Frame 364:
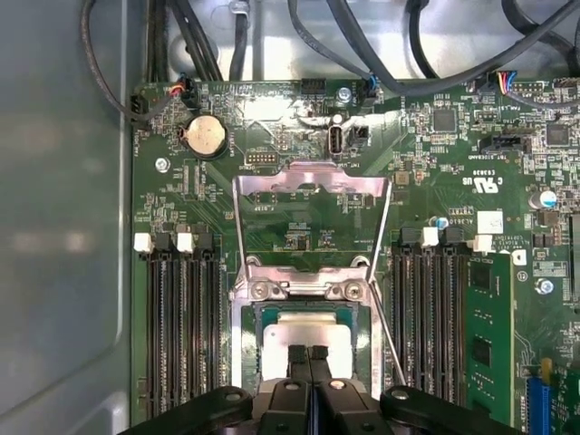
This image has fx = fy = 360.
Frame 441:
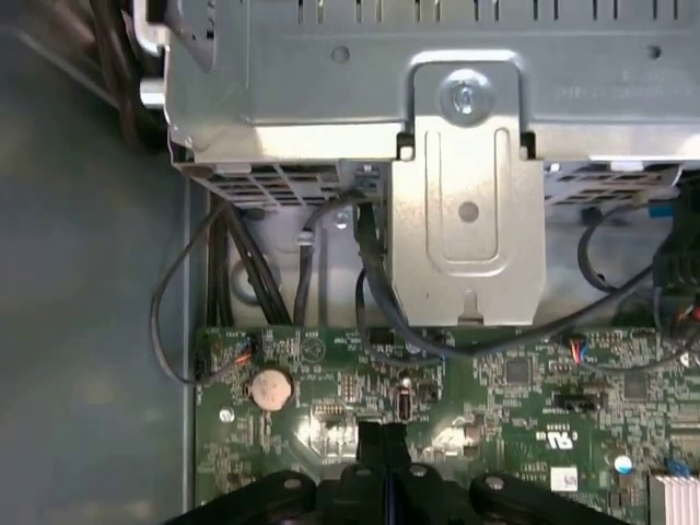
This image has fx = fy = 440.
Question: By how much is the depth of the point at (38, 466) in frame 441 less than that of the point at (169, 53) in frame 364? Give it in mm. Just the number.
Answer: 95

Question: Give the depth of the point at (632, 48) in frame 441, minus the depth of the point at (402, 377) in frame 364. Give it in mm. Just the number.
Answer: -42

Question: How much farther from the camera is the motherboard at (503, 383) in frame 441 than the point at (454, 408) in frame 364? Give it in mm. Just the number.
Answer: 118

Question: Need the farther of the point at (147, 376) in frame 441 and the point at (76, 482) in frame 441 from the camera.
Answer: point at (147, 376) in frame 441

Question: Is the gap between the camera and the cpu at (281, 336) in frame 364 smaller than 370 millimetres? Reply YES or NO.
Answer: YES.

